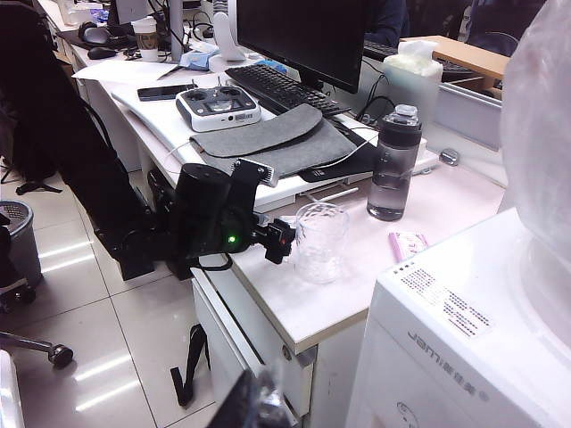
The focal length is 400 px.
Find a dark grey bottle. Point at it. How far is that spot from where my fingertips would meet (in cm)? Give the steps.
Where the fingertips would meet: pixel (252, 370), depth ≈ 9.6 cm
Dark grey bottle: pixel (399, 133), depth ≈ 65.9 cm
Ahead = object depth - fingertip depth = 65.9 - 9.6 = 56.3 cm
Right of the fingertips ≈ 18.5 cm
Down from the fingertips ≈ -16.6 cm
Straight-line distance = √(ahead² + right² + down²) = √(56.3² + 18.5² + (-16.6)²) = 61.5 cm
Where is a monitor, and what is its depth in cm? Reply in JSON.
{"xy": [314, 36], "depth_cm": 95.3}
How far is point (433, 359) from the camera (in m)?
0.30
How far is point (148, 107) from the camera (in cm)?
103.8
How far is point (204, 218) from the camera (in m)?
0.47
